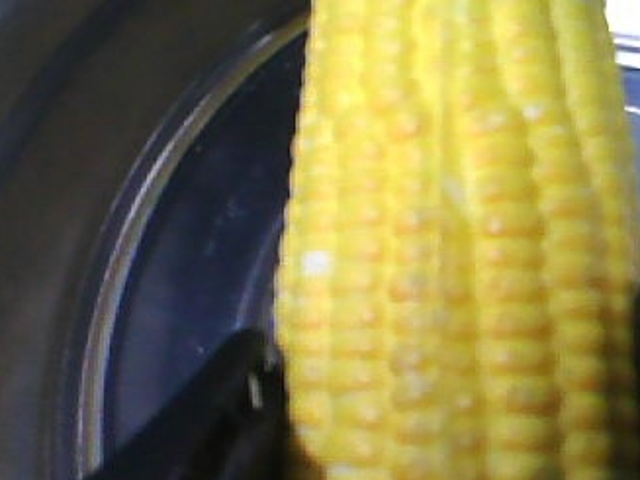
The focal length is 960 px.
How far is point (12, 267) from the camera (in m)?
0.18
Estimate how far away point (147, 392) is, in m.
0.19
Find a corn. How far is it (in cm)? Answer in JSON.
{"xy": [458, 279], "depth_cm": 9.3}
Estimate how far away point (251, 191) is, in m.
0.20
